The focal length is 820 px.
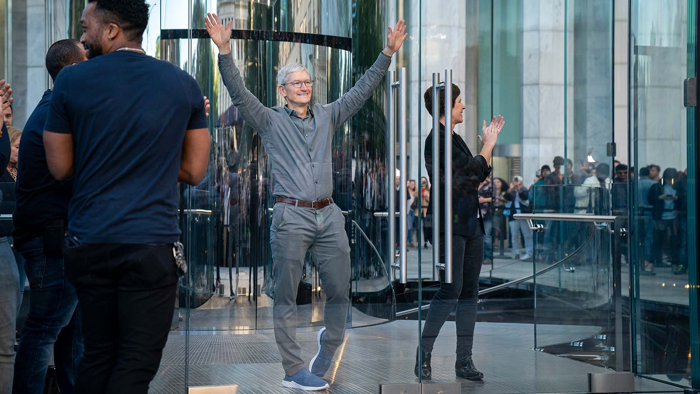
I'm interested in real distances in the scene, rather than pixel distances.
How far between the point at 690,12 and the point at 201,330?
2.83 m

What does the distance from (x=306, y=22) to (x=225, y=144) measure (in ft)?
2.42

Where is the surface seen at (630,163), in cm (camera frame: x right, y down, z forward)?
(141, -17, 414)

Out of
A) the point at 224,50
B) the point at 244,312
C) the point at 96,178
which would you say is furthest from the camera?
the point at 244,312

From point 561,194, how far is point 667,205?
528mm

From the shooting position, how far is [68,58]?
3023mm

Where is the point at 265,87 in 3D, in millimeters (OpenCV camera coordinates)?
(-424, -549, 4121)

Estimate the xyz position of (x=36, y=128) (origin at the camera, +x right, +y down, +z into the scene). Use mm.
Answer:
(-1067, -235, 2805)

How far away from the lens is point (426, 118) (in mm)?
3664

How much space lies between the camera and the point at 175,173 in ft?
7.55

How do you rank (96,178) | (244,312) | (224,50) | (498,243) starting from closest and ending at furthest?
(96,178)
(224,50)
(244,312)
(498,243)

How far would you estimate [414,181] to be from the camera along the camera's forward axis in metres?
3.76

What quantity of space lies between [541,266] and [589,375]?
0.61 meters

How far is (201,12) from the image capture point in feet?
13.2

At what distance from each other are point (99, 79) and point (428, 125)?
1764mm

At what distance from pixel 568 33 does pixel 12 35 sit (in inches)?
113

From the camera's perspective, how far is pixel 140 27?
2.36 m

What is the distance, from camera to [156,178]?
7.34 feet

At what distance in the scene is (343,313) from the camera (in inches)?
147

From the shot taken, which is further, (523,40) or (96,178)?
(523,40)

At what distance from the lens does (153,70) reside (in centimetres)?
226

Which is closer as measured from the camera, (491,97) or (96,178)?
(96,178)

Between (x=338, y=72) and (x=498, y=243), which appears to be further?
(x=498, y=243)
